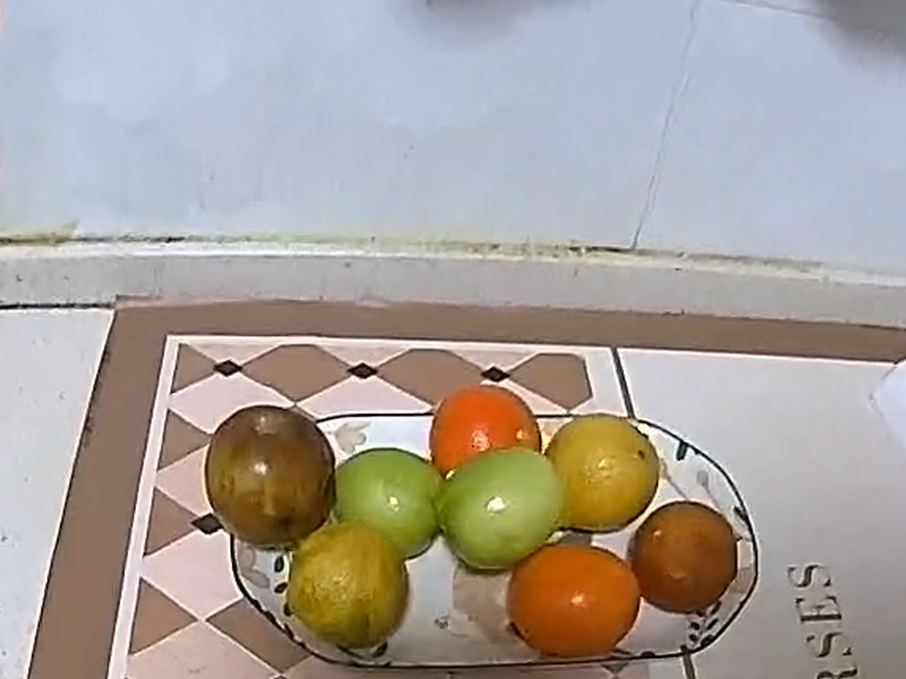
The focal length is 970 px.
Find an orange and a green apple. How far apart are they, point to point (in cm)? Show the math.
Orange: pixel (572, 596), depth ≈ 42.0 cm
Green apple: pixel (502, 502), depth ≈ 42.5 cm
Difference in the image plane ≈ 5.3 cm
Depth difference = 42.5 − 42.0 = 0.5 cm
Straight-line distance = √(difference in the image plane² + depth difference²) = √(5.3² + 0.5²) = 5.3 cm
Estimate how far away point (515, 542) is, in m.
0.428
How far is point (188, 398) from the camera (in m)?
0.579
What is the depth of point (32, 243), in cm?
60.9
